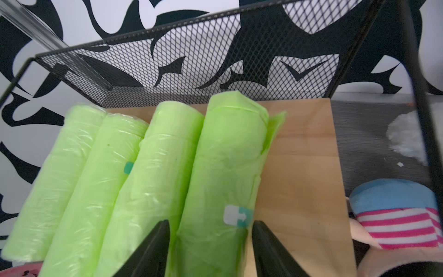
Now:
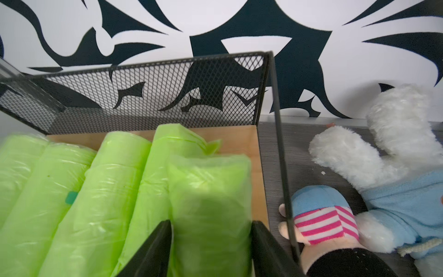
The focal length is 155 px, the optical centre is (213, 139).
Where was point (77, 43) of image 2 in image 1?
[122, 17]
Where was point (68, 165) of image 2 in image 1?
[123, 134]
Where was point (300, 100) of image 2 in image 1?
[374, 70]
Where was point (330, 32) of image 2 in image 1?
out of view
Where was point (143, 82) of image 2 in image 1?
[183, 57]
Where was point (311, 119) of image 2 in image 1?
[385, 96]
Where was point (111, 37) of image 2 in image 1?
[154, 6]
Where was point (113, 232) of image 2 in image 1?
[167, 205]
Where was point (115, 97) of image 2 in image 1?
[155, 74]
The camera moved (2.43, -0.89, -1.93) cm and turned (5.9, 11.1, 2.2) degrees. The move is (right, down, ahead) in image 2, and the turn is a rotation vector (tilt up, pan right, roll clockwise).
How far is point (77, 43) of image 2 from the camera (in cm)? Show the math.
Match in image 1: (122, 17)
Lens distortion: small, but non-square pixels can throw off triangulation
Estimated depth ≈ 31.1 cm
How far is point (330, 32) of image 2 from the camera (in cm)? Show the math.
Match in image 1: out of view, so can't triangulate
Estimated depth ≈ 24.5 cm
